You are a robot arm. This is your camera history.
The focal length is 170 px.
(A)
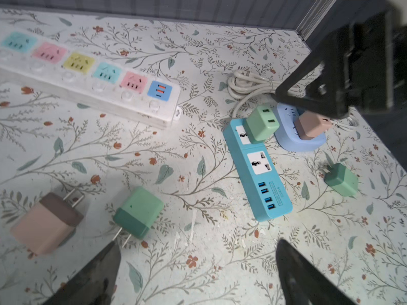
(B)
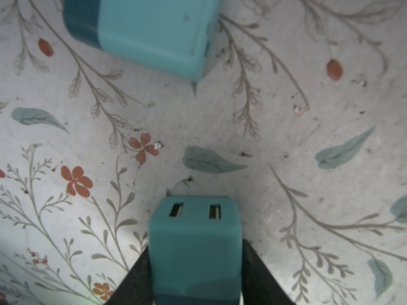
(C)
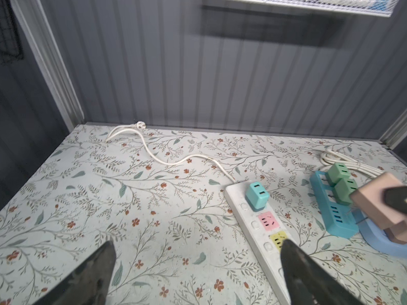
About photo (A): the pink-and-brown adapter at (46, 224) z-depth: 6.8 inches
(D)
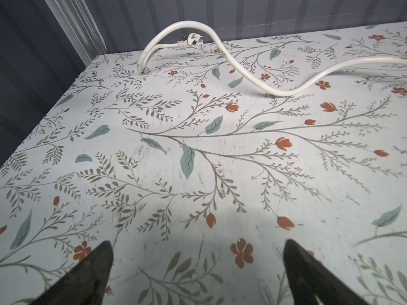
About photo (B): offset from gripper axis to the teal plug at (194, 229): Left: 0.0 inches; up: 1.2 inches
